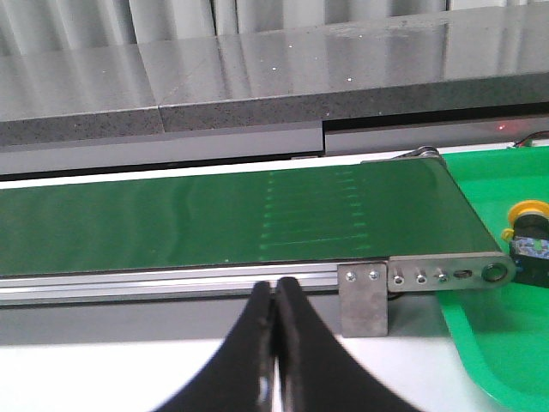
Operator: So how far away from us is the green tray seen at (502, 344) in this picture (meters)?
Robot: About 0.298 m from the camera.
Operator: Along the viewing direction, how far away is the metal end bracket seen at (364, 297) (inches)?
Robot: Approximately 11.9 in.
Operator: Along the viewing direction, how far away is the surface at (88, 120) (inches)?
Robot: Maybe 23.4 in.
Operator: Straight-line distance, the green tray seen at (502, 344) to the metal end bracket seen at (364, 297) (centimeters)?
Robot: Looks like 10.0 cm.
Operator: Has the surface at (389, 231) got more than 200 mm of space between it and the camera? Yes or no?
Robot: Yes.
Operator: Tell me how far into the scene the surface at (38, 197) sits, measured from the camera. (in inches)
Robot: 17.0 in from the camera.
